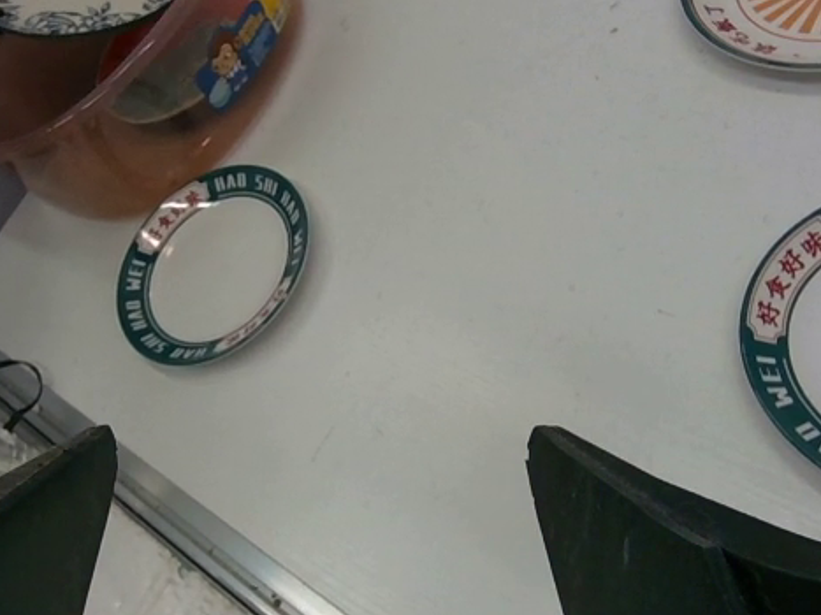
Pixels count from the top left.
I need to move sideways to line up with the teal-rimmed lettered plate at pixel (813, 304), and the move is 294 millimeters to the right.
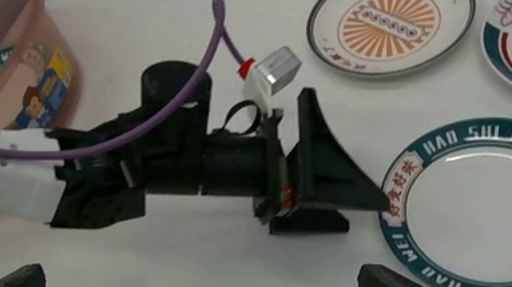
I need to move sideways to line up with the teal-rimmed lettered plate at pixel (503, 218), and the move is 285 millimeters to the right.
